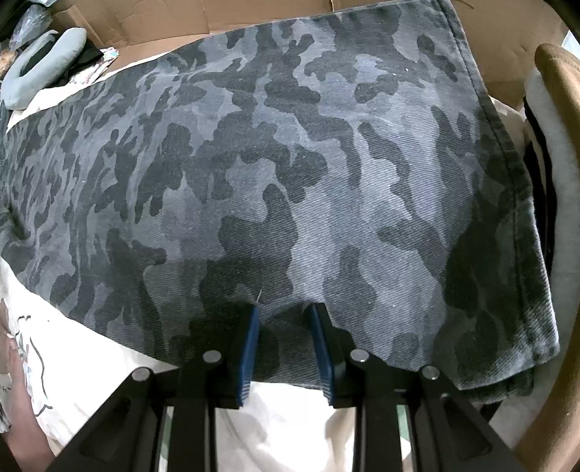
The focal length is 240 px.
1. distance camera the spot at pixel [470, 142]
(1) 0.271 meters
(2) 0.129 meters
2
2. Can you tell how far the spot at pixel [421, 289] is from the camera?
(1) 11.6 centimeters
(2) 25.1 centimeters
1
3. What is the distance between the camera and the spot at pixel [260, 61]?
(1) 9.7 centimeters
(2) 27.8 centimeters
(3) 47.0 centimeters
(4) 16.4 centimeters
4
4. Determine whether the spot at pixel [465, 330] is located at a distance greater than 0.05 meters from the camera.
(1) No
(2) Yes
2
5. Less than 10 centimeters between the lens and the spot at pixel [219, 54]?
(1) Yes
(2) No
2
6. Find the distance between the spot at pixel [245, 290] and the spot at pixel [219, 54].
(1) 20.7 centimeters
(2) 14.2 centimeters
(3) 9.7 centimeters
1
